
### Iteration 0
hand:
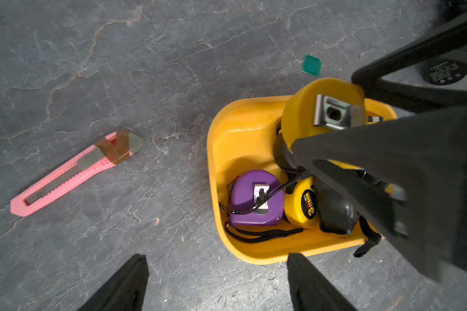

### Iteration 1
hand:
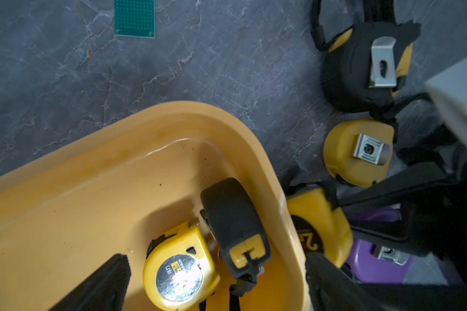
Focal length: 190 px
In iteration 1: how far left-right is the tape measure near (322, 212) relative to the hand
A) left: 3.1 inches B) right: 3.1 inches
B
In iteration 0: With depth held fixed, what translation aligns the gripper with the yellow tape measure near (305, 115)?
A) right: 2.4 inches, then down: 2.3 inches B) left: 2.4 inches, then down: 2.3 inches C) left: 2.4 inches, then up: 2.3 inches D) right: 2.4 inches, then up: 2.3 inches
D
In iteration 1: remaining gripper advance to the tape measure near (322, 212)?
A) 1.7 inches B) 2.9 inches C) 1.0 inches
A
